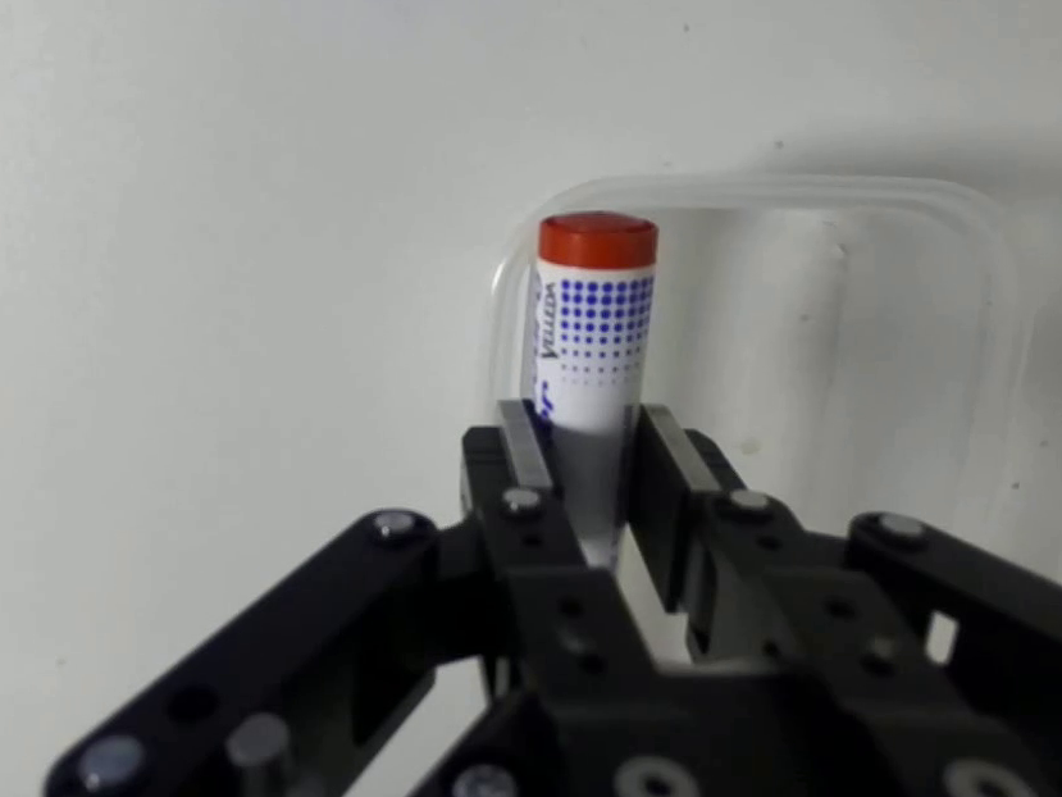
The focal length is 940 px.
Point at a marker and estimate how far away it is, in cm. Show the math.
Pixel: (597, 245)
Endpoints: (533, 382), (640, 393)
Size in the image = √((640 - 533)² + (393 - 382)²) = 108 px
Physical size ≈ 1.8 cm
Distance from the camera = focal length × physical size / size in the image = 940 × 1.8 / 108 = 15.7 cm
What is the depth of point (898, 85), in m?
0.229
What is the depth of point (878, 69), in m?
0.228
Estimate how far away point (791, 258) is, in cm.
24.3
